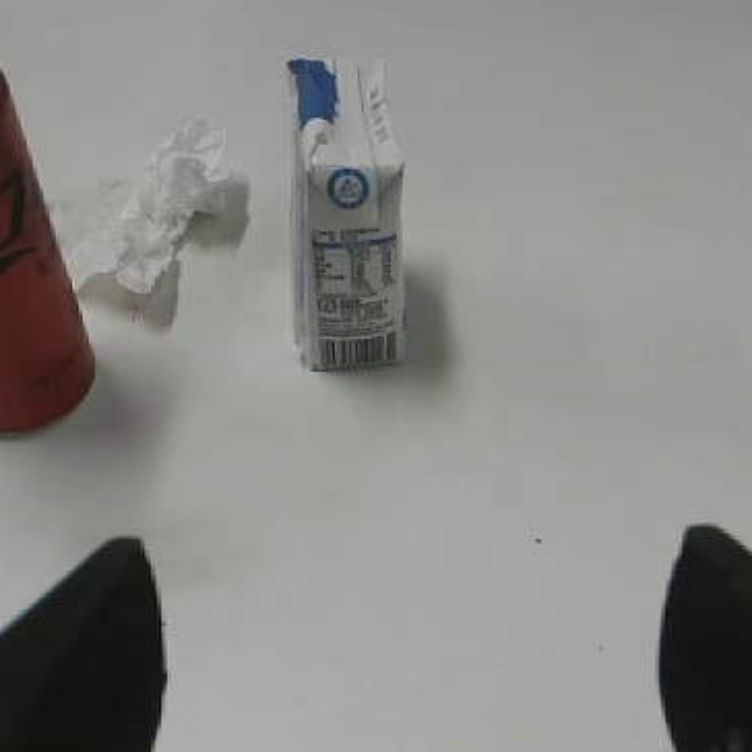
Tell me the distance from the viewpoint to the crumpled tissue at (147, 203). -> 438 mm
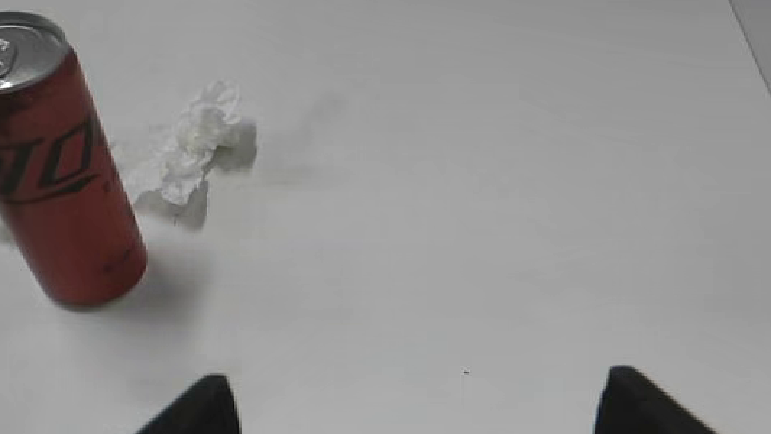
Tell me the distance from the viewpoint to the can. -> 295 mm
